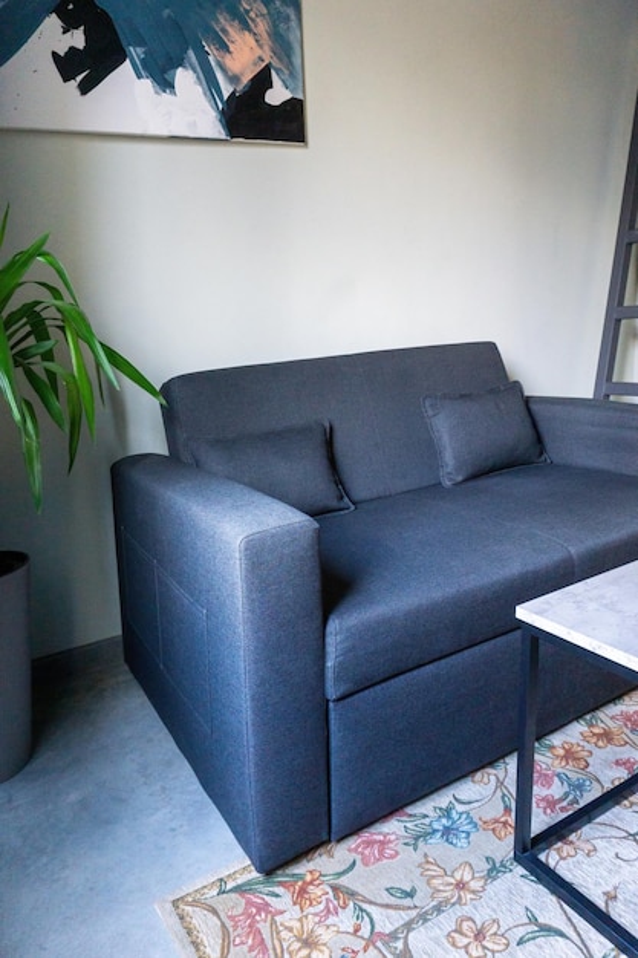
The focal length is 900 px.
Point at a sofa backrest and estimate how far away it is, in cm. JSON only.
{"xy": [340, 401], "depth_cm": 286.7}
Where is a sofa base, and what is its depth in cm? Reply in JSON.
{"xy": [445, 726], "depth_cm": 213.3}
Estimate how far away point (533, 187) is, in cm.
358.6
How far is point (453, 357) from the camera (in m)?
3.18
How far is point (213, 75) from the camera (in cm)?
266.5
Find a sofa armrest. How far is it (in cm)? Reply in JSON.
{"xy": [228, 645], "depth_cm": 189.5}
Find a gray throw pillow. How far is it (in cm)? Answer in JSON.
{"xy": [280, 465], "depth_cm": 255.3}
